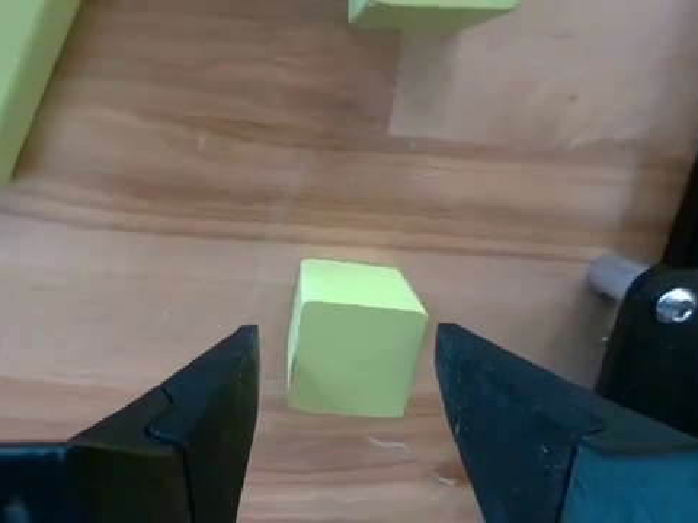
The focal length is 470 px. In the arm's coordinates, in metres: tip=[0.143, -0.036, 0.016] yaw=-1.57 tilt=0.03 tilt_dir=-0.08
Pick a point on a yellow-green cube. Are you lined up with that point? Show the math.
Yellow-green cube: pixel (355, 337)
Going straight down, the gripper lands at: (352, 341)
Gap right in the picture ~ 0.001 m
Gap up in the picture ~ 0.001 m
Picture right, in the arm's axes = (cos(yaw), sin(yaw)) = (cos(-1.57), sin(-1.57)) = (0.001, -1.000)
Picture up, in the arm's axes = (-sin(yaw), cos(yaw)) = (1.000, 0.001)
Move = gap right * picture right + gap up * picture up = 0.001 * (0.001, -1.000) + 0.001 * (1.000, 0.001) = (0.001, -0.001) m
New position = tip + move = (0.143, -0.036) + (0.001, -0.001) = (0.144, -0.037) m
Distance to move = sqrt(0.001**2 + (-0.001)**2) = 0.001 m
Lined up (within 0.02 m)? 0.001 < 0.02, so yes
